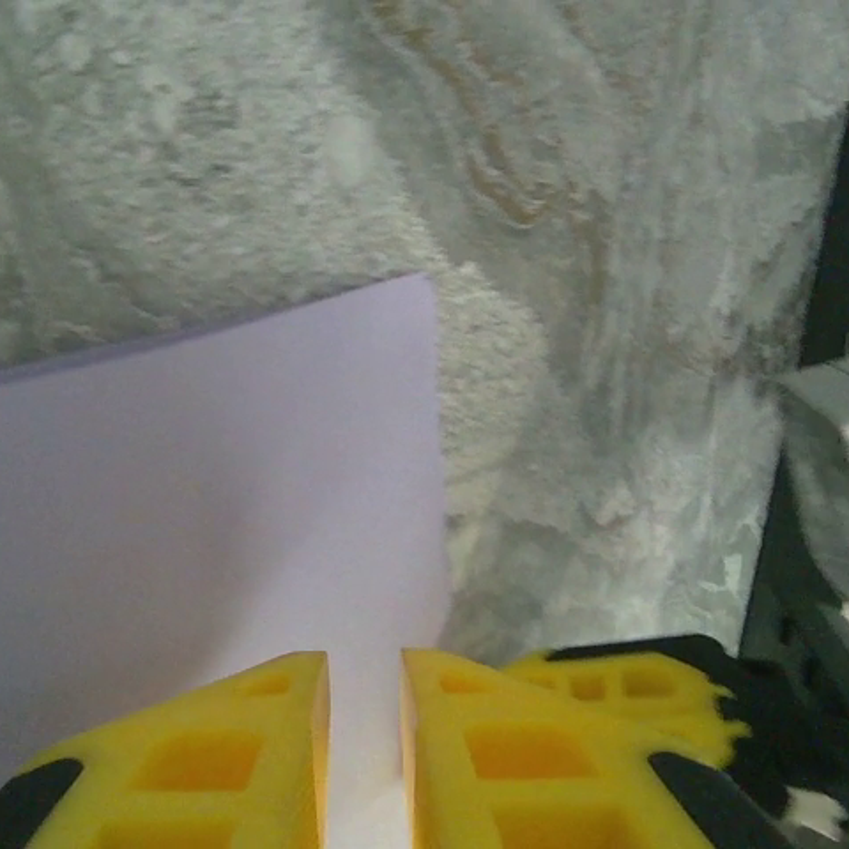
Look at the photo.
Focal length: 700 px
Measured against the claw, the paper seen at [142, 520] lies left.
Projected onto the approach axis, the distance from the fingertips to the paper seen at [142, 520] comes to 1.2 centimeters.
